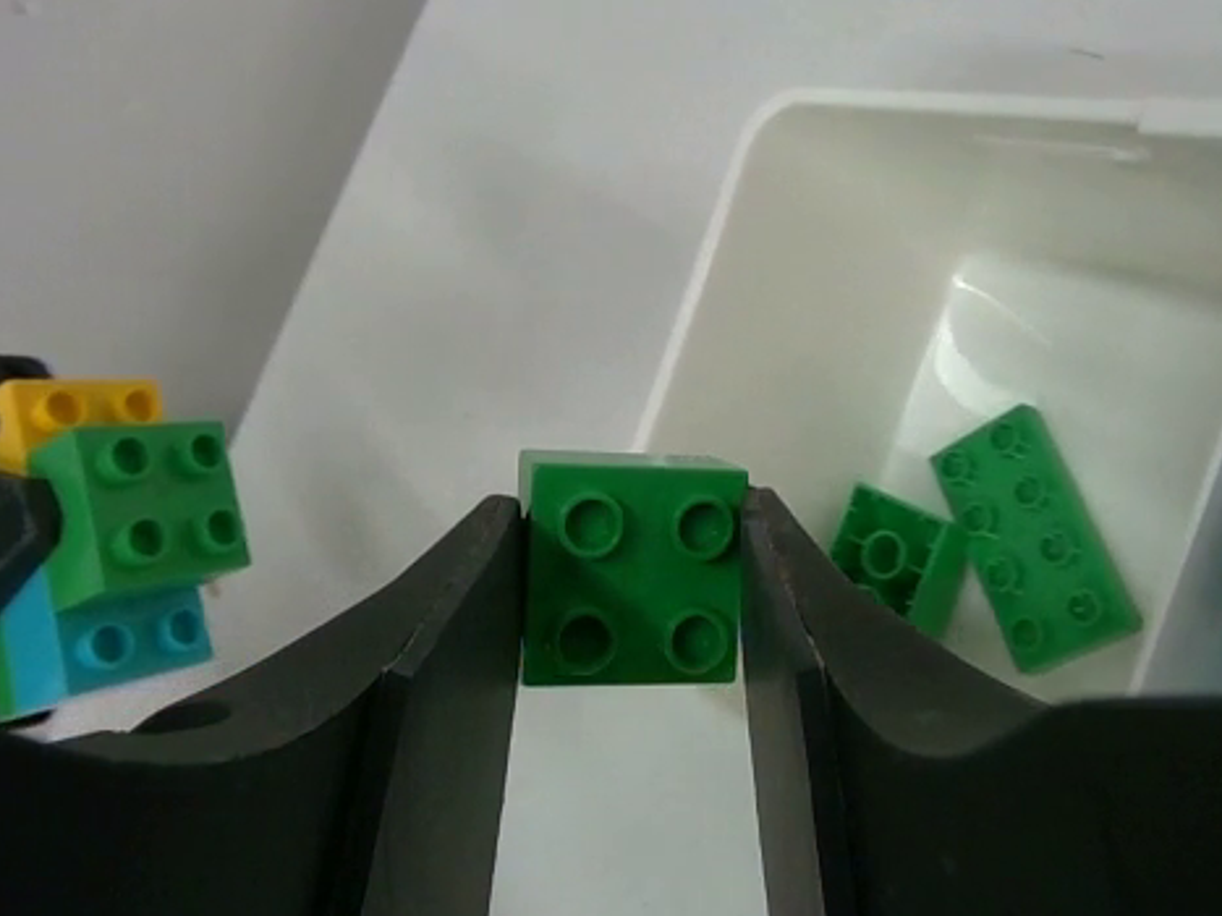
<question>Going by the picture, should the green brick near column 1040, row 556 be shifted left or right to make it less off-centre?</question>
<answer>left</answer>
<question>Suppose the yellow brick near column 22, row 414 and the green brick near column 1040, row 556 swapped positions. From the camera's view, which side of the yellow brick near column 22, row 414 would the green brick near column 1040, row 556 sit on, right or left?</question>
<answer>left</answer>
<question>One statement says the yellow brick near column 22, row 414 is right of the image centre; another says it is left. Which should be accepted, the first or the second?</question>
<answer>the second</answer>
